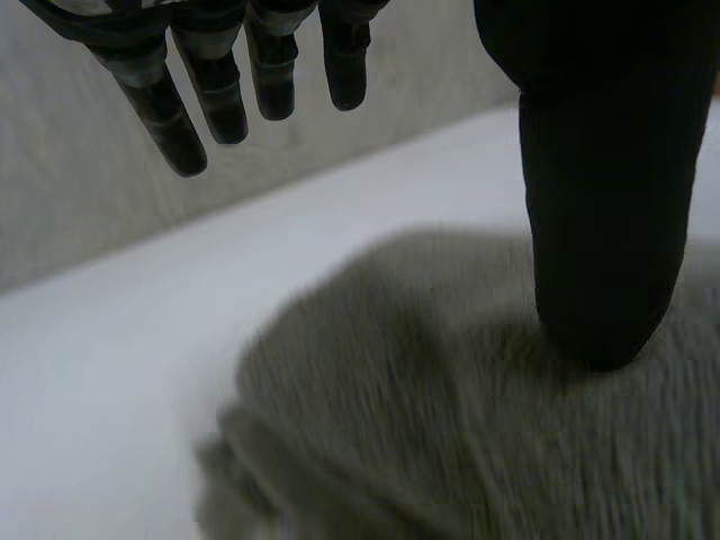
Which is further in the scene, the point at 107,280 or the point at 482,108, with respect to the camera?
the point at 482,108

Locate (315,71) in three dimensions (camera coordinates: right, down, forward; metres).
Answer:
(-0.068, -0.302, 0.655)

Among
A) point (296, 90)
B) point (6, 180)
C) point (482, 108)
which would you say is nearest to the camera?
point (6, 180)

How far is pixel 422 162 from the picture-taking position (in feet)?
2.550

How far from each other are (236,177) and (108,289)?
23.1 cm

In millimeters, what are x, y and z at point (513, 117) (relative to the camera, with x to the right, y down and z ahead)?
(297, -305, 856)

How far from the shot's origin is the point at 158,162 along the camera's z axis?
22.94 inches

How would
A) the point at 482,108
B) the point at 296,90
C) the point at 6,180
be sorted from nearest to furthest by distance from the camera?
the point at 6,180
the point at 296,90
the point at 482,108

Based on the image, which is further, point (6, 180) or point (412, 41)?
point (412, 41)

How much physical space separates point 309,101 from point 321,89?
26 millimetres

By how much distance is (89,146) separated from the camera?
1.785 feet

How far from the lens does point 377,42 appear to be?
691 mm

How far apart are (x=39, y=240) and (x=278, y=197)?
12.21 inches

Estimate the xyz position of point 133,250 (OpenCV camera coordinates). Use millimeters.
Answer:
(-307, -32, 592)

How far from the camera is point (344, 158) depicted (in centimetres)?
70.8

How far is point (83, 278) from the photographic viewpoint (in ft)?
1.876

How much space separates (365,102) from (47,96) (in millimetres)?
424

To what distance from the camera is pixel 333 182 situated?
2.323 feet

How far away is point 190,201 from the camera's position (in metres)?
0.614

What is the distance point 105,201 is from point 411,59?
1.686ft

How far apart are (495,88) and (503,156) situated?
17.1 centimetres

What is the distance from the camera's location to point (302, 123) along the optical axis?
0.663 metres

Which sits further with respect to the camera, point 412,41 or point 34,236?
point 412,41
